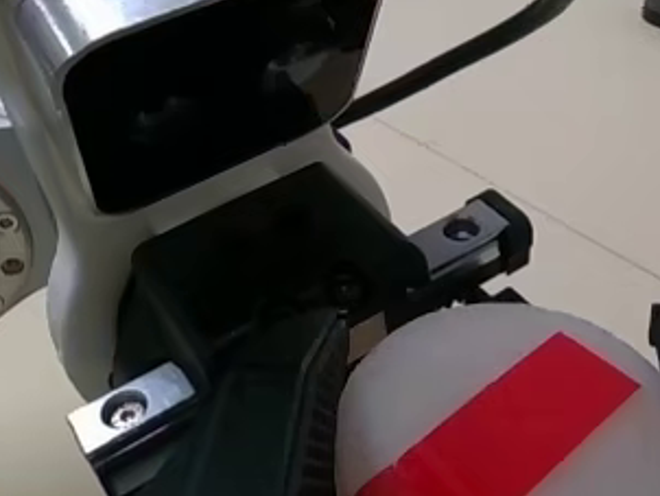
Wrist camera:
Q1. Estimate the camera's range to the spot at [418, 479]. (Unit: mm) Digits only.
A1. 84

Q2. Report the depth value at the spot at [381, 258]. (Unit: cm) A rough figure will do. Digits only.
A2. 14

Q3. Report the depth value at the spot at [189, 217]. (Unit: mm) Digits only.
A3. 147

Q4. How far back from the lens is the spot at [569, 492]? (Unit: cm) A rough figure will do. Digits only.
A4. 8

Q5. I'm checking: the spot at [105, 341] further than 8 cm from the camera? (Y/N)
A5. Y

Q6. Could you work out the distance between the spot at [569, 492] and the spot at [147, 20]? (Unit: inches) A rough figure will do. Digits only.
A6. 3

